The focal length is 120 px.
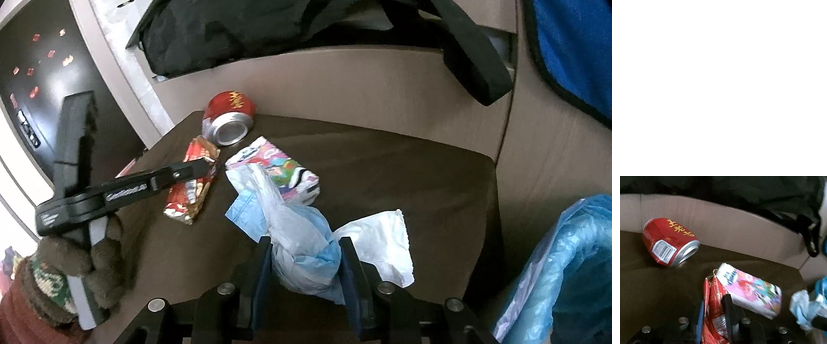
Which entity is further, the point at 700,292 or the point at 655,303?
the point at 700,292

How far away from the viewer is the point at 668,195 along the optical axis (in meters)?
0.191

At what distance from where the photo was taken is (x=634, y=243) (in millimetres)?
203

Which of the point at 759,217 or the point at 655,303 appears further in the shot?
the point at 759,217

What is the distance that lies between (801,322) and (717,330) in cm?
12.3

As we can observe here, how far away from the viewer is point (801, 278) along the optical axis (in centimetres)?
28.5

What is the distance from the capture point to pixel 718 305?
0.348 feet

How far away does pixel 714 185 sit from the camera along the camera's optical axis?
0.562 ft

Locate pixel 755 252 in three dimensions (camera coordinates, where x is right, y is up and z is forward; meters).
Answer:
(0.074, 0.017, 0.278)

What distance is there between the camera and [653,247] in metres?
0.159

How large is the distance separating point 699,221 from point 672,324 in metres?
0.203

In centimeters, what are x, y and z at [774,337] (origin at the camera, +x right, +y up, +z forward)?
(3.4, -5.0, 6.2)

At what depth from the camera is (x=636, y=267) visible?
165 mm

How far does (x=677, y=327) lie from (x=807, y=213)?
27.2cm

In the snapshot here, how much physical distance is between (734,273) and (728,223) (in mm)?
106

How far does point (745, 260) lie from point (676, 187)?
0.661 feet

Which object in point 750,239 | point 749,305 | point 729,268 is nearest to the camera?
point 749,305

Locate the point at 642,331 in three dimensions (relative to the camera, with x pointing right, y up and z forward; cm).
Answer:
(-5.4, -4.8, 5.8)

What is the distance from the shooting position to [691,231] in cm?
24.5

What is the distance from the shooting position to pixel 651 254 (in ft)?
0.525

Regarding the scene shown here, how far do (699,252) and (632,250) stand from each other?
0.458 feet

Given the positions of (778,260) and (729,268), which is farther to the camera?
(778,260)

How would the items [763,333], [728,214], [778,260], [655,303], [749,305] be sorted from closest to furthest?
1. [763,333]
2. [655,303]
3. [749,305]
4. [728,214]
5. [778,260]
